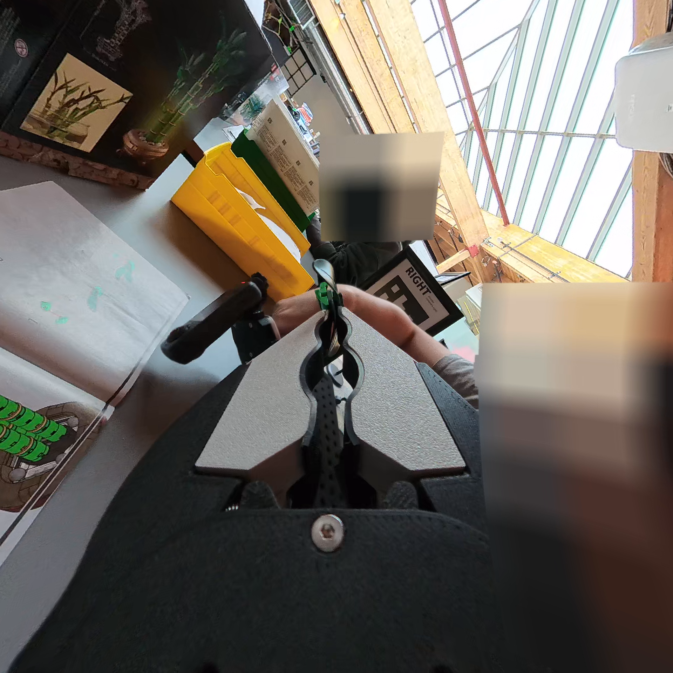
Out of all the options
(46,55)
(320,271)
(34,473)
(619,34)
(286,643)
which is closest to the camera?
(286,643)

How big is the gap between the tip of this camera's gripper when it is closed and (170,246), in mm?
373

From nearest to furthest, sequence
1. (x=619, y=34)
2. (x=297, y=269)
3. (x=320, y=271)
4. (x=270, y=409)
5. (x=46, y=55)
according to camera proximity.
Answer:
(x=270, y=409)
(x=320, y=271)
(x=46, y=55)
(x=297, y=269)
(x=619, y=34)

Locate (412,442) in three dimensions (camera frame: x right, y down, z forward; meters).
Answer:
(0.019, 0.026, 0.070)

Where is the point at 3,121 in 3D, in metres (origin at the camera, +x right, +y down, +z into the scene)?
(-0.291, -0.188, 0.247)

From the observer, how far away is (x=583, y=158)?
4931 millimetres

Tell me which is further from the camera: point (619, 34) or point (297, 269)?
point (619, 34)

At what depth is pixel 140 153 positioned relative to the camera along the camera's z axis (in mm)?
364

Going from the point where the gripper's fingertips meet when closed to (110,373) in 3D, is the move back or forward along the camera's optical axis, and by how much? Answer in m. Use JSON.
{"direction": "forward", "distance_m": 0.090}

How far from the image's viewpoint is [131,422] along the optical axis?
0.791 ft

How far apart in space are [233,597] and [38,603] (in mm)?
210

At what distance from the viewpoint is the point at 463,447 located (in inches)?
2.71

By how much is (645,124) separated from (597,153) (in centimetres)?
427.6

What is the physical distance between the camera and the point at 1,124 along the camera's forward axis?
0.813ft

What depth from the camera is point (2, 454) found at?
167 mm

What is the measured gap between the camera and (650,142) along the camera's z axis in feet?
5.602

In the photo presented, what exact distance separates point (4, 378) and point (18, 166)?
0.775 feet

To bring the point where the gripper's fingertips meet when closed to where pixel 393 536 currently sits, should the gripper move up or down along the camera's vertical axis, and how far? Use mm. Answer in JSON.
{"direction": "down", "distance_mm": 50}

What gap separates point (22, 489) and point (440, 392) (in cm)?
24.4

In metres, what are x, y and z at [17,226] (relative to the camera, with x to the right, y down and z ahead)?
(-0.277, -0.096, 0.245)

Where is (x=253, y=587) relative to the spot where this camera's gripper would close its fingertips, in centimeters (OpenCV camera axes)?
(-1.2, 5.3, -10.9)

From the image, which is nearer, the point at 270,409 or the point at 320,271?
the point at 270,409

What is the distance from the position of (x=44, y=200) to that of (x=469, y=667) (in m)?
0.430

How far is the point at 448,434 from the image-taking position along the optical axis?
0.236 feet

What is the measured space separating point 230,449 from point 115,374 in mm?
241

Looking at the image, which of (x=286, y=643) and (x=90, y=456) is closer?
(x=286, y=643)

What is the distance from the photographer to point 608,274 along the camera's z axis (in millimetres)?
4793
